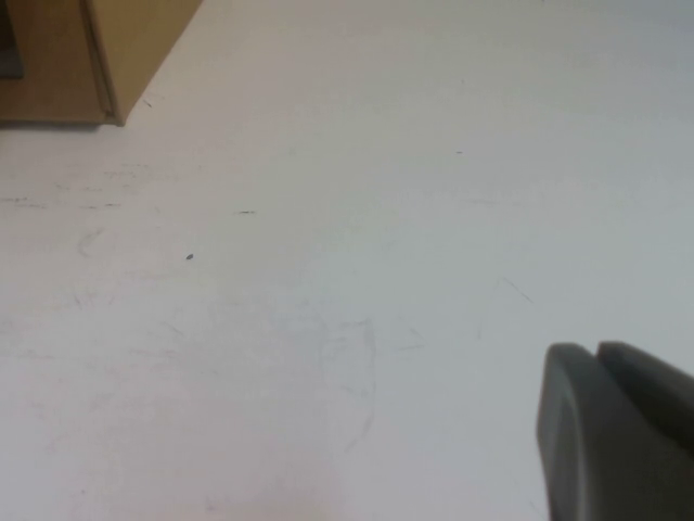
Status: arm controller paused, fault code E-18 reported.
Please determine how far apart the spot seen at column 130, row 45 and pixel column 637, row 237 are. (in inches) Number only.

13.5

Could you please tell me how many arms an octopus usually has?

Eight arms

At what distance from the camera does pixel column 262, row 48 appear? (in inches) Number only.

21.2

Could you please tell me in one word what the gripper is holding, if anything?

Nothing

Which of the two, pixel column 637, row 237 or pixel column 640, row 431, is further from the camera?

pixel column 637, row 237

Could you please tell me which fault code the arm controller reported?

Fault code E-18

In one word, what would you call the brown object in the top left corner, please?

Box

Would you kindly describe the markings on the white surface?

Dark scuffs and scratches

